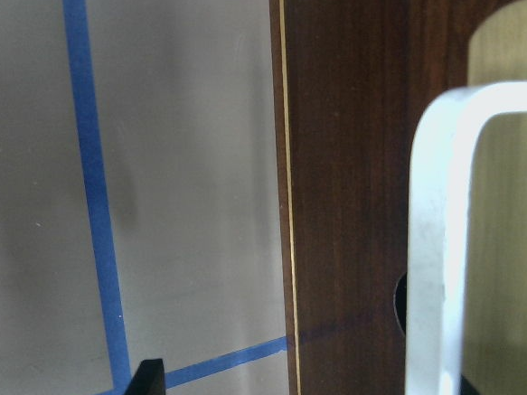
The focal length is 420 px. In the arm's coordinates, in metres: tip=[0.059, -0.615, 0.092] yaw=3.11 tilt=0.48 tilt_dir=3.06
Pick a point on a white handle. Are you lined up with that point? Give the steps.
White handle: pixel (451, 123)
Spot straight below the gripper: (203, 296)
Error right in the picture ≈ 0.016 m
Error up in the picture ≈ 0.087 m
Picture right, in the arm's axes = (cos(yaw), sin(yaw)) = (cos(3.11), sin(3.11)) = (-1.000, 0.032)
Picture up, in the arm's axes = (-sin(yaw), cos(yaw)) = (-0.032, -1.000)
Move = error right · picture right + error up · picture up = 0.016 · (-1.000, 0.032) + 0.087 · (-0.032, -1.000) = (-0.019, -0.086) m
Target = tip + move = (0.059, -0.615) + (-0.019, -0.086) = (0.040, -0.701) m
Distance to move = √((-0.019)² + (-0.086)²) = 0.088 m
Lined up (within 0.02 m)? 0.088 ≥ 0.02, so no
